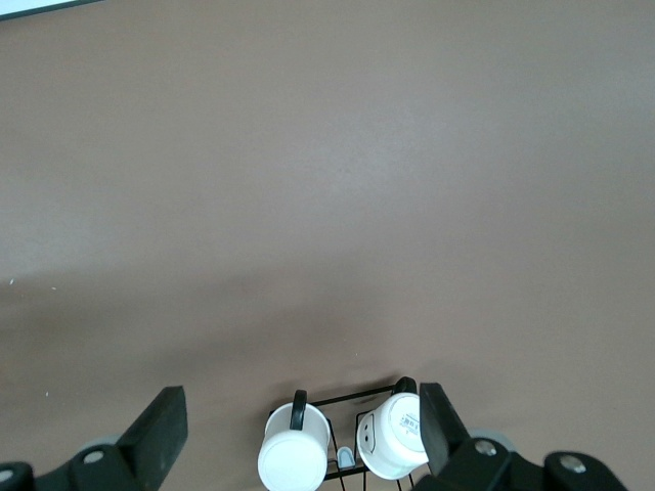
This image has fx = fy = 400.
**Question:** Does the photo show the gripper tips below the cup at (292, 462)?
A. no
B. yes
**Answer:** A

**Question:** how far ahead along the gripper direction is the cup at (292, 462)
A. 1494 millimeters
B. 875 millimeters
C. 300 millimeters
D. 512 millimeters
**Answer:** C

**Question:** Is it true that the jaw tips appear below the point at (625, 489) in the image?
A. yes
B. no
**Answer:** B

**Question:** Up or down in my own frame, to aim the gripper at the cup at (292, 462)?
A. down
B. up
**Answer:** A

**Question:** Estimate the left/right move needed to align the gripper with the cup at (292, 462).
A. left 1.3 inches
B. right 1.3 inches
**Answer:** A

